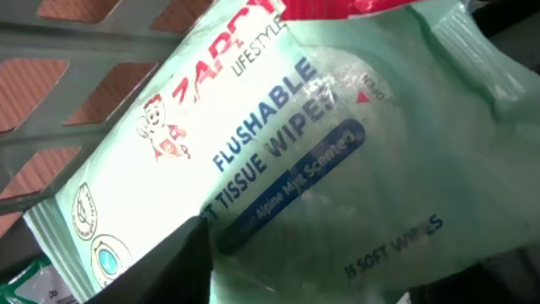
> How far left or right of the fingertips is the pale green packet? I need it in cm. Positive means right.
1.2
> How far is the pale green packet from me, looking through this camera? I need it in cm.
6.8
